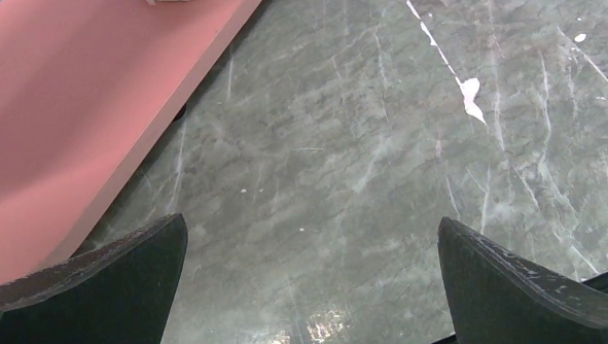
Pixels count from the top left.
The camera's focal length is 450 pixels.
<question>how far is point [117, 33] from point [531, 212] in real life
I need it in cm. Tell me briefly.</question>
<answer>Estimated: 28.5 centimeters.</answer>
<question>how far is point [289, 94] from point [437, 107] in real life
I need it in cm. Tell me briefly.</question>
<answer>Estimated: 9.6 centimeters.</answer>
<question>how far is point [92, 66] from point [387, 76] in real life
I need it in cm. Tell me briefly.</question>
<answer>Estimated: 19.5 centimeters.</answer>
<question>Which one is deeper in the image, point [92, 66] or point [531, 212]? Answer in a sentence.</question>
<answer>I'd go with point [92, 66].</answer>
